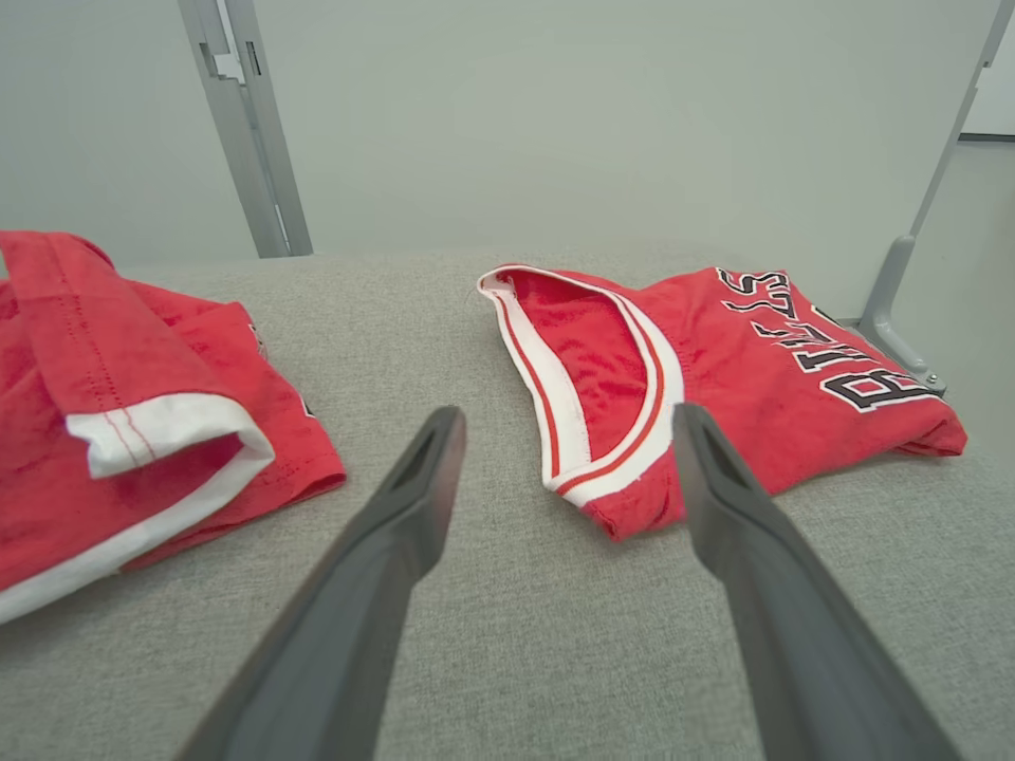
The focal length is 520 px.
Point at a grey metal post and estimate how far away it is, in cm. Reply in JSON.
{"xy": [243, 126], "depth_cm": 62.5}
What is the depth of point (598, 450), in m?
0.23
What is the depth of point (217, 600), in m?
0.18
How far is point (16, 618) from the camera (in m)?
0.17
